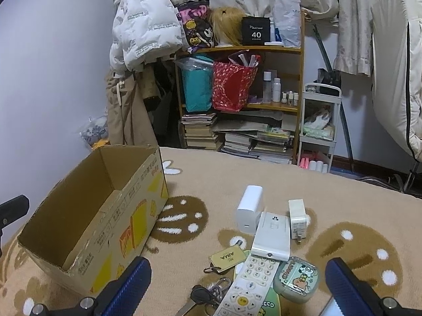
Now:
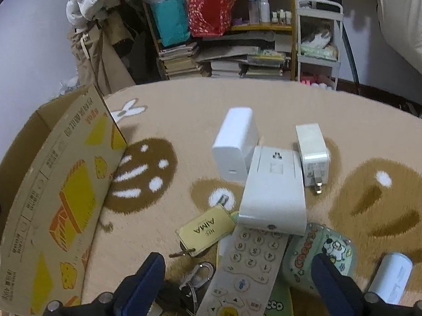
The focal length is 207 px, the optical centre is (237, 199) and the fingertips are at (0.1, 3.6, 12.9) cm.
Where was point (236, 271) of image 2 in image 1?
[248, 278]
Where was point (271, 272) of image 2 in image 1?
[268, 280]
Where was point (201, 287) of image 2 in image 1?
[223, 291]
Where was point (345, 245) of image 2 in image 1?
[314, 270]
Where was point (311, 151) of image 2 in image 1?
[296, 216]
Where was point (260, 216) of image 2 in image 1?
[263, 249]
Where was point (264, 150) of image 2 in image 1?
[267, 214]
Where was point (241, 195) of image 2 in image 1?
[252, 240]
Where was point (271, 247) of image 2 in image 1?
[268, 267]
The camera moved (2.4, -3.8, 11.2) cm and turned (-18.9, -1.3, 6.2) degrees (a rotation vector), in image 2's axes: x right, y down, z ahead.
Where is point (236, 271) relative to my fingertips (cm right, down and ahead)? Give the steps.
In image 1: (248, 278)
Lens distortion: small
Without the rotation = (248, 278) rotated by (18.9, 1.3, -6.2) degrees = (256, 205)
Parallax in y = 205 - 271 = -66 px
Pixels from centre = 205 - 199 = 6 px
Depth = (focal length * move down - pixels from centre * move ahead) / parallax = (207 * (-3.8) - 6 * 11.2) / (-66) = (-786.6 - 67.2) / (-66) = -853.8 / (-66) = 12.9 cm
Right of the camera: about 0.0 cm
Down from the camera: about 4.7 cm
Offset = (right, down, depth) - fingertips = (0.0, 4.7, 12.9) - (0.1, 3.6, 12.9) = (-0.1, 1.1, 0.0) cm
Between the fingers? yes
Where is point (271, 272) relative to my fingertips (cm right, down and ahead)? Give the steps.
In image 1: (268, 280)
Lens distortion: too large to triangulate
Depth by eye: about 13.7 cm
Right of the camera: about 2.4 cm
Down from the camera: about 5.1 cm
Offset = (right, down, depth) - fingertips = (2.4, 5.1, 13.7) - (0.1, 3.6, 12.9) = (2.3, 1.5, 0.8) cm
Between the fingers? maybe
